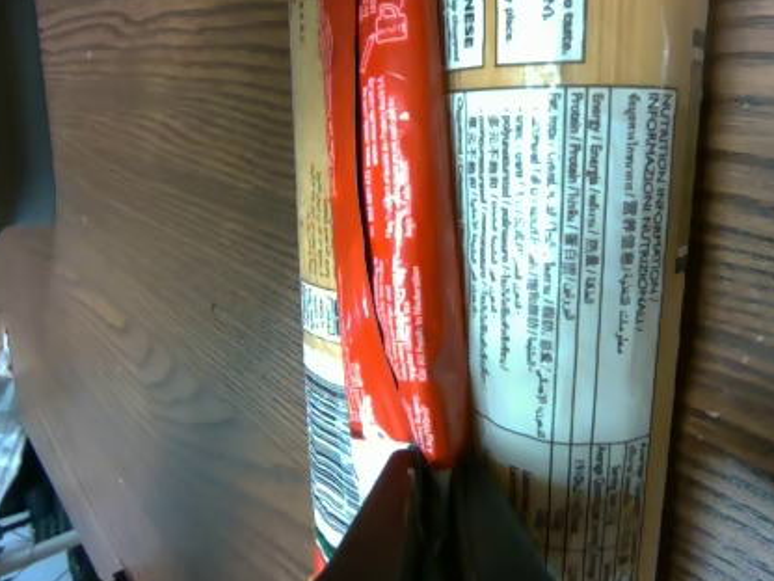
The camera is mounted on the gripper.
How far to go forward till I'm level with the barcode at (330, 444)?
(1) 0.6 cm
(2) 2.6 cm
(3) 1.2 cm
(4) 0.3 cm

2

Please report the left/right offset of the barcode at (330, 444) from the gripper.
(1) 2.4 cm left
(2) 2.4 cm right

1

